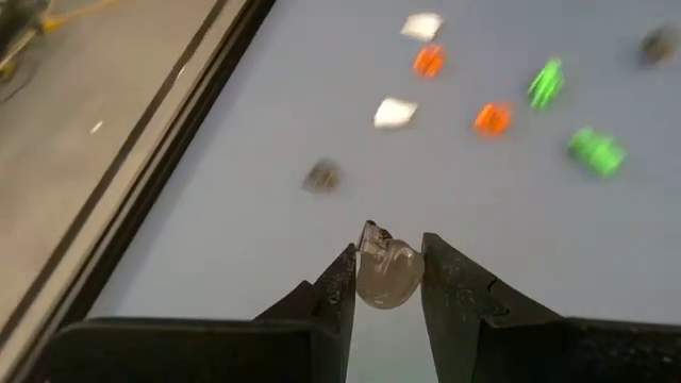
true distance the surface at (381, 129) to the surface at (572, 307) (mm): 187
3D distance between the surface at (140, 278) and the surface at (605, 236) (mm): 351
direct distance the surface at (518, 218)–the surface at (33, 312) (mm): 397
